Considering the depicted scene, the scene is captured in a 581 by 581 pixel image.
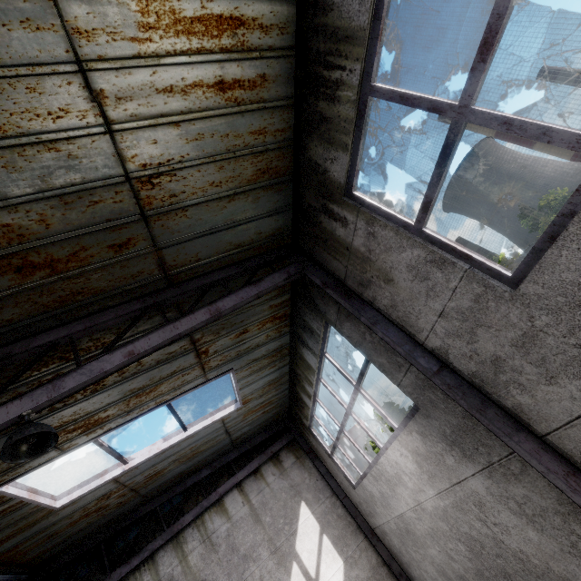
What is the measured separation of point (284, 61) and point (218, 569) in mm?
11344

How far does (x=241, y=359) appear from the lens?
6.60 meters

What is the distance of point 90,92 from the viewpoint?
102 inches

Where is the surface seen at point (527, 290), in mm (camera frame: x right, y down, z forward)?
(1963, -4, 2402)

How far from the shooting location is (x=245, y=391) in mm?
7699

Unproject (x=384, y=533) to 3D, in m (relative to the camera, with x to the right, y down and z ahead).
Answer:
(2.51, 6.48, 7.75)

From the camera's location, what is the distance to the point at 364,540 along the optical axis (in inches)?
329

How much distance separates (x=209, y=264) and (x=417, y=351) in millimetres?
3171

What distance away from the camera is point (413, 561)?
696 centimetres

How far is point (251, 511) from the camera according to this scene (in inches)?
347

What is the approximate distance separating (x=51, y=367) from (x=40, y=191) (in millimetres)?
2607

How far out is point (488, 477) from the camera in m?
3.70

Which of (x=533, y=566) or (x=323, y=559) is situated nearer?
(x=533, y=566)

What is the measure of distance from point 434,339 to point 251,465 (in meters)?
8.51

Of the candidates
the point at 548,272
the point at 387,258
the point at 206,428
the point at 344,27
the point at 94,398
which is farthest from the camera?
the point at 206,428

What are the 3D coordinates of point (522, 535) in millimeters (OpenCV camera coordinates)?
(2927, 3087, 3666)

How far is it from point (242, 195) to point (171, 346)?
9.64 feet

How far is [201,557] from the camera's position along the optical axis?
806 centimetres

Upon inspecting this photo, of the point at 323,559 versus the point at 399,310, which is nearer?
the point at 399,310

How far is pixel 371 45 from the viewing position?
2.62 meters

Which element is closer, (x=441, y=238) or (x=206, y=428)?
(x=441, y=238)

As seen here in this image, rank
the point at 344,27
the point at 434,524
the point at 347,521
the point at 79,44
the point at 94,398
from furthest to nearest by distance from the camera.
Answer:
1. the point at 347,521
2. the point at 434,524
3. the point at 94,398
4. the point at 344,27
5. the point at 79,44

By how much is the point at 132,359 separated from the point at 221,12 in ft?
12.3
